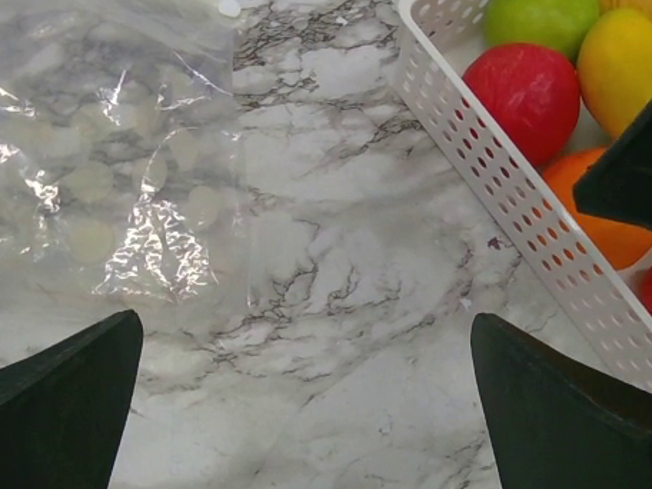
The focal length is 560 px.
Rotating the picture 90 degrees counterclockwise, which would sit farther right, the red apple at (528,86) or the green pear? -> the red apple
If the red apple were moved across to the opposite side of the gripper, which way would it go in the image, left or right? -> left
